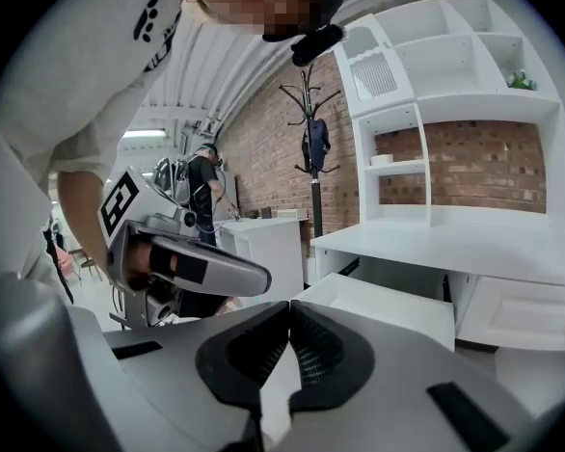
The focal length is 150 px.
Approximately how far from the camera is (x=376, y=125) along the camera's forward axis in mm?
611

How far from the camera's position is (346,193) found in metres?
0.93

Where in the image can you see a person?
(204, 188)

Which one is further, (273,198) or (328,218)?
(273,198)

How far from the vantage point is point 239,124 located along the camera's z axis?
1.70 metres

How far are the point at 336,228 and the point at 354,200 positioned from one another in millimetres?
251

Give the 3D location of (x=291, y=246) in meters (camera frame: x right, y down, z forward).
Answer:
(0.080, 0.179, 1.262)

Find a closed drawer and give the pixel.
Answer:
(527, 313)

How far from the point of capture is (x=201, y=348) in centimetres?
4.8

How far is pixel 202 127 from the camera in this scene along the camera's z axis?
2113 mm

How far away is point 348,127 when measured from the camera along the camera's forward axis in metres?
0.81

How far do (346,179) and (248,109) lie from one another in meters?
1.55

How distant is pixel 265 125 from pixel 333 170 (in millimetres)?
948

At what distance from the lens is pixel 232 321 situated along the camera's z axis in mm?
72

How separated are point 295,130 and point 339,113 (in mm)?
416

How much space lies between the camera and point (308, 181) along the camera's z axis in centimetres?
114.8

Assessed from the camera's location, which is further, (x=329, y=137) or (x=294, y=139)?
(x=294, y=139)

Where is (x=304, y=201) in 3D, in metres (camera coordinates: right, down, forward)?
(0.185, -0.207, 1.219)

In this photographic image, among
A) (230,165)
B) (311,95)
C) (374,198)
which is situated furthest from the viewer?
(230,165)
